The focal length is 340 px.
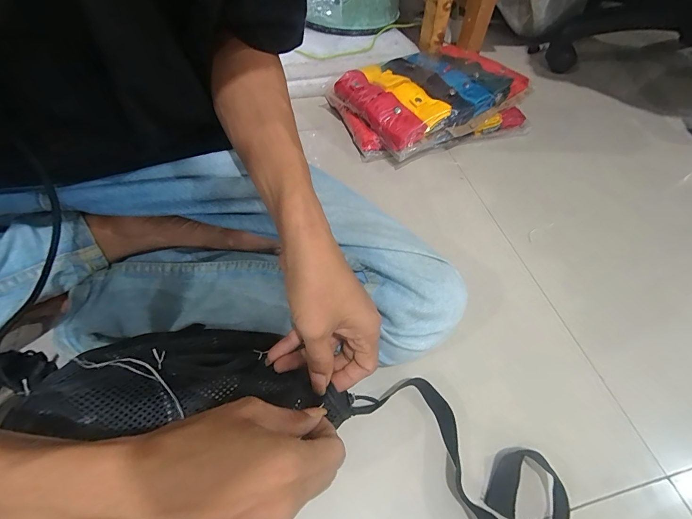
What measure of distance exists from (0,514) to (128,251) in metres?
0.239

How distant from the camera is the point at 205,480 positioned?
181mm

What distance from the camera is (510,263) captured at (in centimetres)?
45.4

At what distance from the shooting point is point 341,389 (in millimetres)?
283

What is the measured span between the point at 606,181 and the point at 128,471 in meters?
0.795

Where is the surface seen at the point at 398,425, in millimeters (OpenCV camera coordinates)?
(50, 157, 327)

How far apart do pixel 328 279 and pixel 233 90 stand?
188mm

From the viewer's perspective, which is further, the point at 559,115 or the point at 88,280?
the point at 559,115

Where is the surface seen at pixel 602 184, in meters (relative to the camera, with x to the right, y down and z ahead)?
(0.478, -0.139, 0.640)

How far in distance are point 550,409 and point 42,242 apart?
0.521 m

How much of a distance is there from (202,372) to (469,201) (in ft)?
1.412

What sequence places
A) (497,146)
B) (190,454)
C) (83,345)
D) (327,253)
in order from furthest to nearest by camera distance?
(497,146)
(83,345)
(327,253)
(190,454)

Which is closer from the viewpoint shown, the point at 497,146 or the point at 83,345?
the point at 83,345

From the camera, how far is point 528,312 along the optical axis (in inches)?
16.17

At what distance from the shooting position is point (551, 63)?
85.5 cm

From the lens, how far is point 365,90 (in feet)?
1.881

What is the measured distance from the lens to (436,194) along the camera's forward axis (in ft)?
1.762

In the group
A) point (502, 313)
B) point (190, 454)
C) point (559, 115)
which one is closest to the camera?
point (190, 454)

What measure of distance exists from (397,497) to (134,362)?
23.7cm

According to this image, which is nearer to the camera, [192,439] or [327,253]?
[192,439]

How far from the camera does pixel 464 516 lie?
289mm

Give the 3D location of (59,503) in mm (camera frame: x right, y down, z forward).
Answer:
(-135, 115, 162)

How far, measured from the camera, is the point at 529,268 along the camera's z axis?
0.451 metres
